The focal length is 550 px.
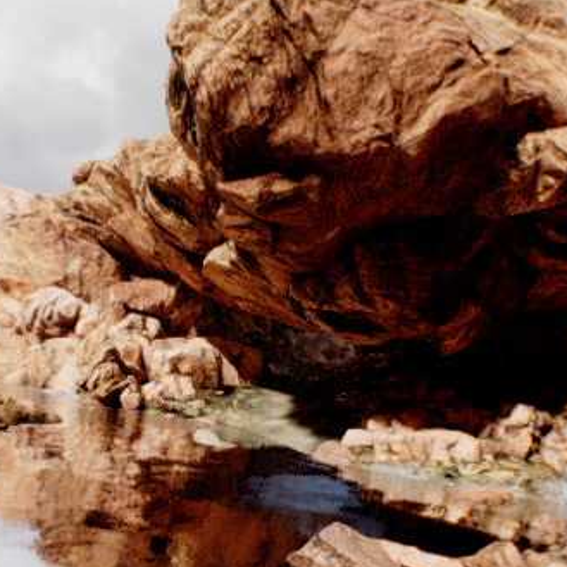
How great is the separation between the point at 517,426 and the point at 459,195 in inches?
776

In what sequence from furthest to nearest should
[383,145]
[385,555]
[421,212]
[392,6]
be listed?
[421,212] → [392,6] → [383,145] → [385,555]

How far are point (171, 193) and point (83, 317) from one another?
2442cm

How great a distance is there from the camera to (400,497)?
34.3 metres

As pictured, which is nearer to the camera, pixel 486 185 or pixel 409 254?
pixel 486 185

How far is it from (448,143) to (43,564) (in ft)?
107

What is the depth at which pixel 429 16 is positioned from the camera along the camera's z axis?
3845cm

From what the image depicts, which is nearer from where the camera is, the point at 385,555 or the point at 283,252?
the point at 385,555

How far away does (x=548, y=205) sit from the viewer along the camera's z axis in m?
41.4

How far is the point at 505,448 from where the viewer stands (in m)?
46.9

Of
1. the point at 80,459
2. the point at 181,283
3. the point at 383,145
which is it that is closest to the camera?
the point at 80,459

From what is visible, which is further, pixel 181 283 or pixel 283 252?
pixel 181 283

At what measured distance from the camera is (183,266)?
227 feet

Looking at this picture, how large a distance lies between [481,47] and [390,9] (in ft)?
20.5

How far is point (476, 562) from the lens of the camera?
22636 mm

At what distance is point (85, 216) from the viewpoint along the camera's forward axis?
77266 millimetres

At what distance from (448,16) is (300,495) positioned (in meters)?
30.3

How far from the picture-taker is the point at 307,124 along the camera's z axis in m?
37.4

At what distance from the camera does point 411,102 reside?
119 ft

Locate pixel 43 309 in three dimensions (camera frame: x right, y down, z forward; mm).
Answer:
(-33514, 3501, 73481)

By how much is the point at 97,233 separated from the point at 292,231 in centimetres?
4466

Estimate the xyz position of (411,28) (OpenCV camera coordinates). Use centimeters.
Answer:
(717, -1479, 3796)

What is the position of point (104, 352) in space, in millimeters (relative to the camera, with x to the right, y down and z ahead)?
(-19758, 7535, 58103)
